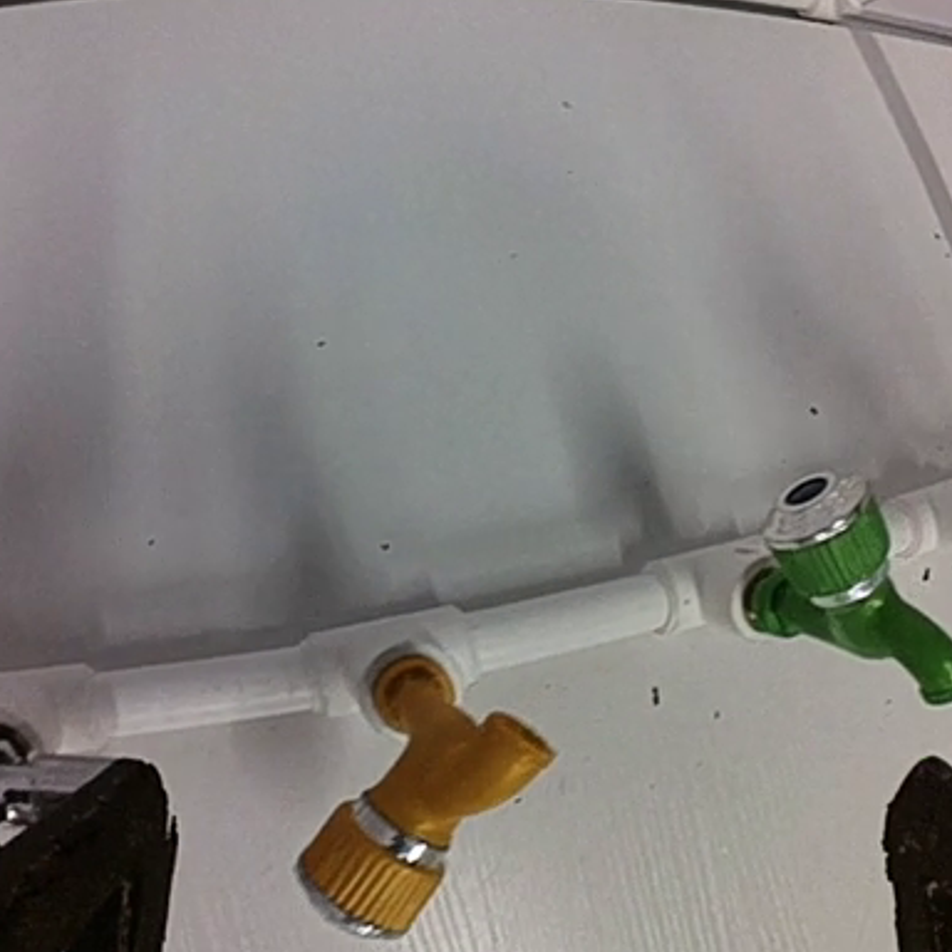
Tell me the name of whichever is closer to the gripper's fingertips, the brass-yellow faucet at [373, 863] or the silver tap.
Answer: brass-yellow faucet
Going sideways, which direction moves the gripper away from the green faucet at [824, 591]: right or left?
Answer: left
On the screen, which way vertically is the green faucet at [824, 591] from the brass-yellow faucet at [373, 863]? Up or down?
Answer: up
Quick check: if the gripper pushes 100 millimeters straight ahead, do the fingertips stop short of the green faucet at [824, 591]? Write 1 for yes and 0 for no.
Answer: 1
